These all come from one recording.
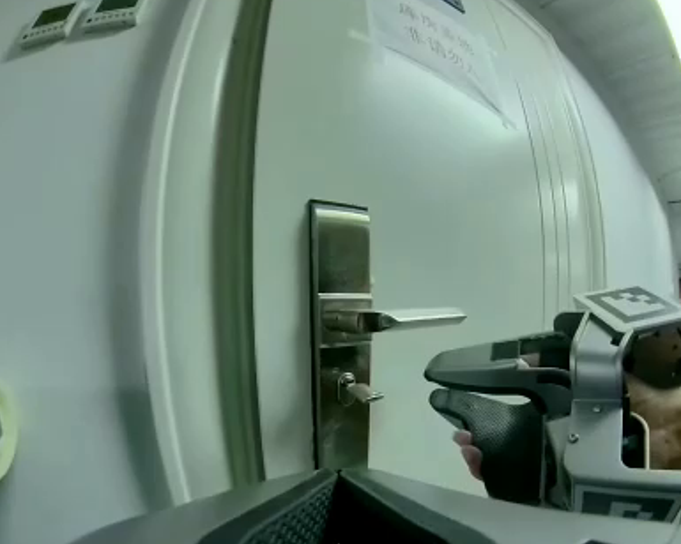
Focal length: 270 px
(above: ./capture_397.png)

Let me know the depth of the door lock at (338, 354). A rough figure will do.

The door lock at (338, 354) lies at roughly 27 cm from the camera.

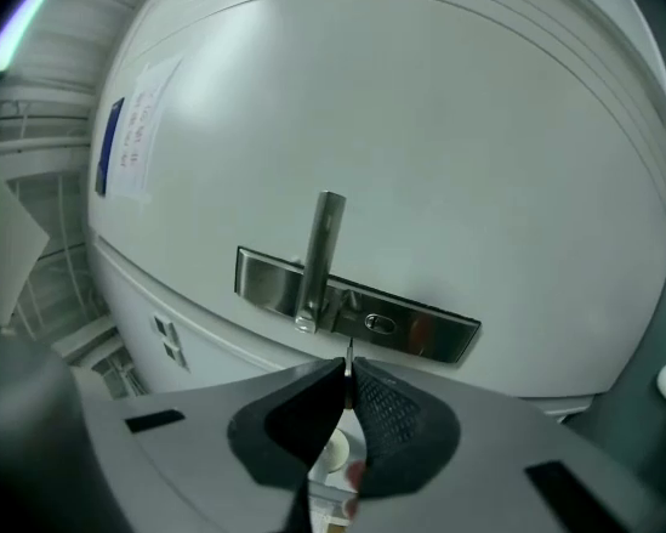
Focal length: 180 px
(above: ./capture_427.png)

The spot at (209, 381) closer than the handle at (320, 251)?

No

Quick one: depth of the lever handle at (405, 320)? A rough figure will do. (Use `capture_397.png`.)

Measured from the camera, the lever handle at (405, 320) is 24 cm away.

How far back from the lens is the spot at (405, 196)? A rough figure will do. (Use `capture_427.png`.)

The distance between the lens and the spot at (405, 196) is 18 cm.

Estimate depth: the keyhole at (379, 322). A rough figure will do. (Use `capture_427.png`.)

The z-distance from the camera to the keyhole at (379, 322) is 21 cm.

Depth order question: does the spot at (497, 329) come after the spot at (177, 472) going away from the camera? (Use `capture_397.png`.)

Yes

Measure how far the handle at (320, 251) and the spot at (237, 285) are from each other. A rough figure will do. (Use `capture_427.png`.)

The actual distance between the handle at (320, 251) and the spot at (237, 285) is close to 17 cm.

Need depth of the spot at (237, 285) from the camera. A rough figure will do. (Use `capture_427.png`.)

Looking through the camera, the spot at (237, 285) is about 25 cm away.

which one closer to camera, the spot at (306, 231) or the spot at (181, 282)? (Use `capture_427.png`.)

Looking at the spot at (306, 231) and the spot at (181, 282), the camera sits closer to the spot at (306, 231).

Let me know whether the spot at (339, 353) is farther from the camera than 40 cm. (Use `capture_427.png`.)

No

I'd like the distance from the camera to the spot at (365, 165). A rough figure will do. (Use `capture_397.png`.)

From where the picture was taken, the spot at (365, 165) is about 32 cm away.

